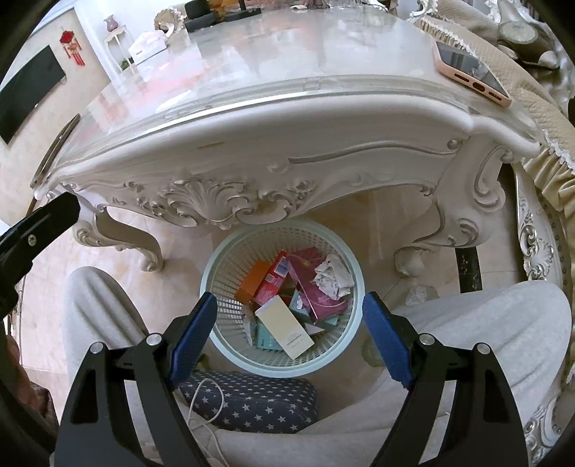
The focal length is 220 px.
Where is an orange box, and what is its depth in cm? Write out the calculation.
Pixel: (248, 287)
Edges: (240, 302), (264, 261)
Size in pixels = √((264 - 240)² + (302 - 261)²) = 48 px
True size ≈ 8.9 cm
Depth = focal length × true size / size in pixels = 220 × 8.9 / 48 = 40.8 cm
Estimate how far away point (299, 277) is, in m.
0.36
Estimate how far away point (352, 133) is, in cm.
16.7
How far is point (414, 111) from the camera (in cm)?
11.8
